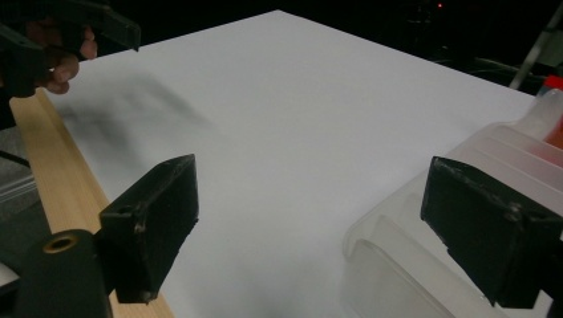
**Question:** Now find how far pixel (266, 288) is from pixel (104, 199).
[A] 10.7 centimetres [B] 32.4 centimetres [C] 6.2 centimetres [D] 18.7 centimetres
**Answer:** [D] 18.7 centimetres

**Question:** Compute the norm of the vector from pixel (523, 76) to pixel (506, 146).
[A] 474.4 centimetres [B] 270.3 centimetres [C] 154.0 centimetres
**Answer:** [C] 154.0 centimetres

**Question:** does pixel (450, 56) exceed 300 centimetres in distance from the camera
[A] No [B] Yes
**Answer:** [A] No

**Question:** How far back from the lens is pixel (506, 146)?
[A] 22.2 centimetres [B] 12.9 centimetres [C] 65.2 centimetres [D] 38.0 centimetres
**Answer:** [A] 22.2 centimetres

**Question:** Which is farther from the spot the photo was taken from, pixel (361, 290) or pixel (104, 199)?
[A] pixel (361, 290) [B] pixel (104, 199)
**Answer:** [B] pixel (104, 199)

**Question:** Is pixel (523, 76) more than 60 centimetres from where the picture was taken?
[A] Yes [B] No
**Answer:** [A] Yes

